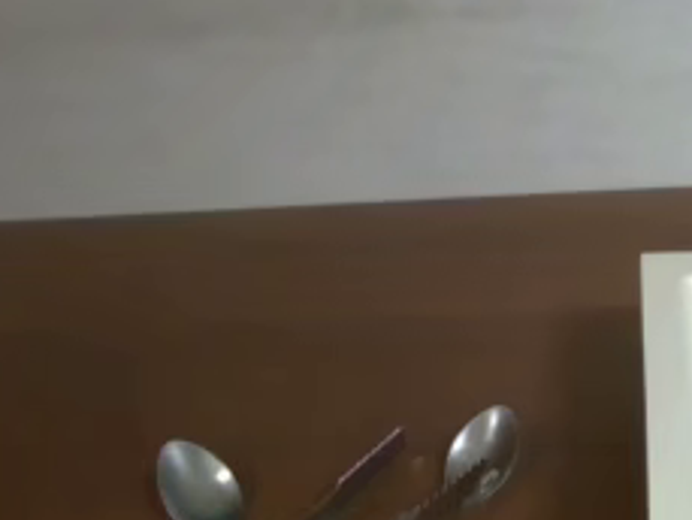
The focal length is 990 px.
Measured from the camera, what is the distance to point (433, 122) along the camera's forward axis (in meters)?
0.614

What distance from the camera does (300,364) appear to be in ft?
1.580

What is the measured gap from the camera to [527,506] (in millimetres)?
357

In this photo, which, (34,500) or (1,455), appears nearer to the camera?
(34,500)

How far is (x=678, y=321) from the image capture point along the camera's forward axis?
0.366m

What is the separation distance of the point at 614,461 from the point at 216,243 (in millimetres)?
330

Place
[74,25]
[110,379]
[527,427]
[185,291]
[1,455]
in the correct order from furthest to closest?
[74,25] → [185,291] → [110,379] → [1,455] → [527,427]

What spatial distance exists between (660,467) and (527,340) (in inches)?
6.64

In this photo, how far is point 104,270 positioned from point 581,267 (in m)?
0.290

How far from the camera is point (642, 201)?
22.72 inches

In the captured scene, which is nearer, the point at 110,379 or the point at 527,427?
the point at 527,427

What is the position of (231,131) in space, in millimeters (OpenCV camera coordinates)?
(-70, -81, 652)

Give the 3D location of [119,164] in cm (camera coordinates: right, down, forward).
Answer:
(-14.6, -6.2, 68.3)

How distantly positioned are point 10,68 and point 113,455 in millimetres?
331

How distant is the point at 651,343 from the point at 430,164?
0.290 metres

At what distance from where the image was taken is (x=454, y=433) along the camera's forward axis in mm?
407

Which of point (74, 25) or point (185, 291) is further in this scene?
point (74, 25)

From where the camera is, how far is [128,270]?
61.5 centimetres

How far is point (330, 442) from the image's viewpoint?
418 millimetres

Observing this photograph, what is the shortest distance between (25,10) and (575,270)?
384mm

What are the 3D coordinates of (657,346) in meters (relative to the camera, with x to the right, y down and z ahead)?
(0.117, 0.032, 0.354)

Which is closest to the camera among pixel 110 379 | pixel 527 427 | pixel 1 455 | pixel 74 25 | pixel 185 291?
pixel 527 427

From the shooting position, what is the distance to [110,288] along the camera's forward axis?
597 millimetres
